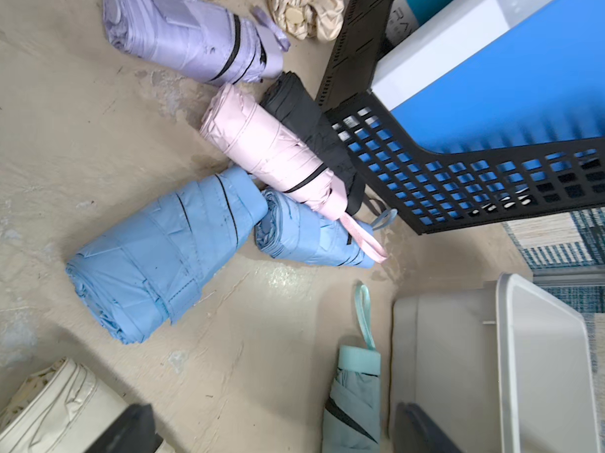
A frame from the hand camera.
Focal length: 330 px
<question>Determine the lateral and vertical displacement of the end effector required to align it with the teal umbrella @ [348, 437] in the tool frame. (Unit: cm) Round it.</question>
<answer>right by 7 centimeters and down by 23 centimeters</answer>
<question>Forward gap along the gripper's pointing direction between gripper tips and the teal umbrella? (Unit: cm) Round it.</question>
<answer>14 centimeters</answer>
